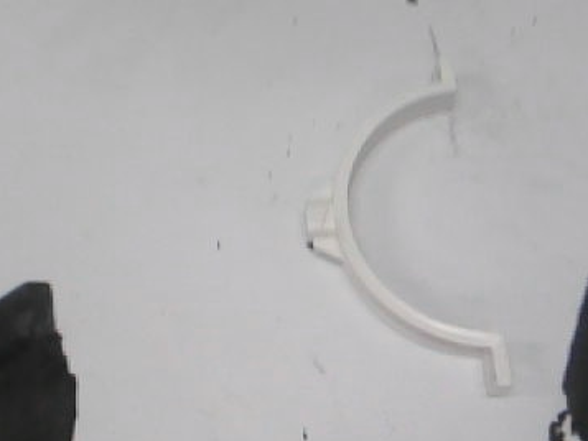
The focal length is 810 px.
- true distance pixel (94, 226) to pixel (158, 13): 11.3 centimetres
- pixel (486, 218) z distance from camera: 34.9 centimetres
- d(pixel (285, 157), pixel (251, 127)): 2.2 centimetres
